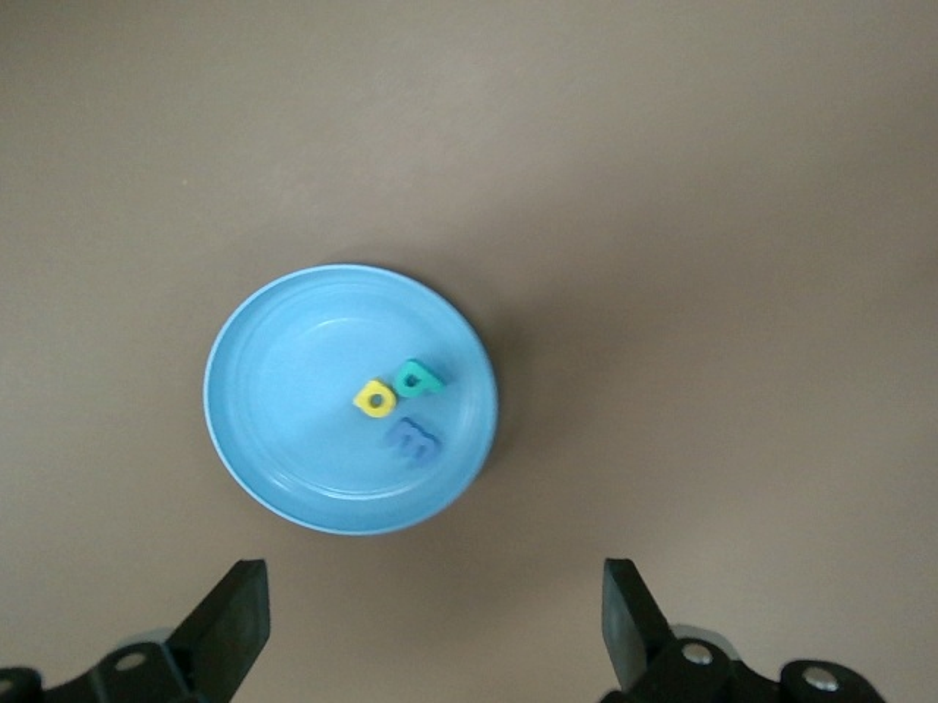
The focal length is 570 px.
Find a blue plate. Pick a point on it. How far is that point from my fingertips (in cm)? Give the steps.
Where the fingertips would meet: pixel (437, 572), depth ≈ 16.4 cm
Blue plate: pixel (324, 330), depth ≈ 38.8 cm
Forward = object depth - fingertip depth = 38.8 - 16.4 = 22.4 cm
Right of the fingertips ≈ -9.1 cm
Down from the fingertips ≈ -8.1 cm
Straight-line distance = √(forward² + right² + down²) = √(22.4² + (-9.1)² + (-8.1)²) = 25.5 cm
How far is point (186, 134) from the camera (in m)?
0.359
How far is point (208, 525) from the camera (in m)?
0.432
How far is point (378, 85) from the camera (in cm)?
35.7
